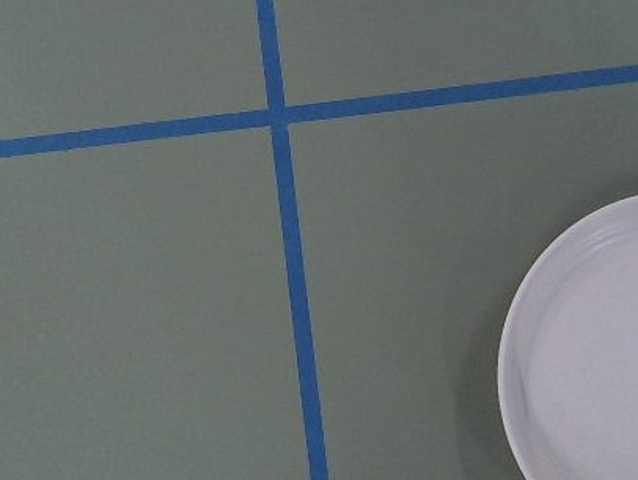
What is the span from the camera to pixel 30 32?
0.430m

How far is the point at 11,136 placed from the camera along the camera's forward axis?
16.82 inches

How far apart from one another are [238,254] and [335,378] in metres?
0.090

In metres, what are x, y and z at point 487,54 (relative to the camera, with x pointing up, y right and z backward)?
(0.109, 0.099, -0.424)

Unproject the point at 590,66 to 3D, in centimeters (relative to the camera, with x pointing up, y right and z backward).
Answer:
(10.2, 15.9, -42.2)

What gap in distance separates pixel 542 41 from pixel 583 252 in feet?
0.414

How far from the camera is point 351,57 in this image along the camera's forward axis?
1.395 feet

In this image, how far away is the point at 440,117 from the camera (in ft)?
1.387

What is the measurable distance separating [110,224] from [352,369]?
0.162 m

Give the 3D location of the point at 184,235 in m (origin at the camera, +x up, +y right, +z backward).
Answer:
(0.003, -0.077, -0.422)

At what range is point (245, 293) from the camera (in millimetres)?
420

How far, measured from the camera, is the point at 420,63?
1.392 ft

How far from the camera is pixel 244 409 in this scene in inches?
16.41

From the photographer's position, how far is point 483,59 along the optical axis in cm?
42.4

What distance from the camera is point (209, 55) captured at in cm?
42.7

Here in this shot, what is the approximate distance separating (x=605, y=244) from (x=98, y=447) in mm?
307

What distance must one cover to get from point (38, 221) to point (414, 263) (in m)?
0.218

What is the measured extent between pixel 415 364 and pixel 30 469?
224 mm
